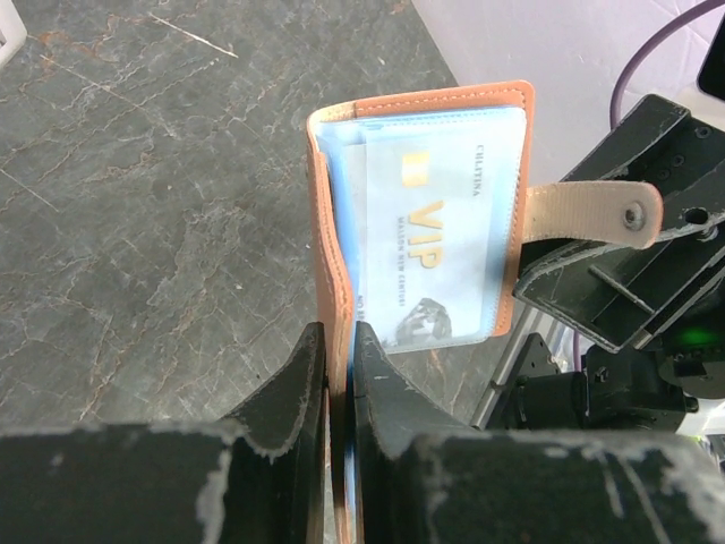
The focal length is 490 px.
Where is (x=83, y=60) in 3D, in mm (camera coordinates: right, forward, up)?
(-166, 284, 126)

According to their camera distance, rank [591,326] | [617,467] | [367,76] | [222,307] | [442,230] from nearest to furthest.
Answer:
[617,467]
[442,230]
[591,326]
[222,307]
[367,76]

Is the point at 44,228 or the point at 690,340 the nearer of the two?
the point at 44,228

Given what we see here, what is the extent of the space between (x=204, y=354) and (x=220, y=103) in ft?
0.595

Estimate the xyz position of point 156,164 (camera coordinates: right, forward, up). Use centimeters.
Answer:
(-12.8, 29.9, 6.6)

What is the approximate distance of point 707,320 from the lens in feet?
0.970

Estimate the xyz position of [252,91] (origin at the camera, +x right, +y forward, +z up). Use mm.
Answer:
(-86, 374, 139)

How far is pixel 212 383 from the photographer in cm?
28.3

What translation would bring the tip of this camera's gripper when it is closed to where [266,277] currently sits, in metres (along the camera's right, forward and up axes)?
(-0.059, 0.184, 0.015)

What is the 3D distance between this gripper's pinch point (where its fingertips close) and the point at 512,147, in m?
0.078

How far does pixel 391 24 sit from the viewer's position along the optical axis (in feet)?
1.857

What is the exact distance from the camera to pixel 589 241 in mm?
178

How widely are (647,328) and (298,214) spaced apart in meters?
0.243

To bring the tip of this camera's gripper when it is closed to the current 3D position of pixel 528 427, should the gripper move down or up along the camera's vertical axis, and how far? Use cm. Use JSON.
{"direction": "down", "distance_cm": 13.0}

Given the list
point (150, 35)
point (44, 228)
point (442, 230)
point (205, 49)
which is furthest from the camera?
point (205, 49)

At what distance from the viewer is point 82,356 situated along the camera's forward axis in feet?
0.782

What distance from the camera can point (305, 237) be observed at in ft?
1.215

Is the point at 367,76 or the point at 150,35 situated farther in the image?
the point at 367,76

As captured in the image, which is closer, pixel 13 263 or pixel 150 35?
pixel 13 263

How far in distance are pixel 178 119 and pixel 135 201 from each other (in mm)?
71

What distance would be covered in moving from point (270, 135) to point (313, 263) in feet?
0.344

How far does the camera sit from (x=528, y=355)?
21.25 inches

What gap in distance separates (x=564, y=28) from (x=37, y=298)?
2.025 ft

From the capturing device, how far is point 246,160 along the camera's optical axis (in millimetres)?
351

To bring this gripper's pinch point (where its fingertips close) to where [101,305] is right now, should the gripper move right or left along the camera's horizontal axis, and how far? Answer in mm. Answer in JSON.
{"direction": "left", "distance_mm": 130}

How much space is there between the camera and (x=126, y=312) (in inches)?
10.21

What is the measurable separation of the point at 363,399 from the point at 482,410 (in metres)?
0.410
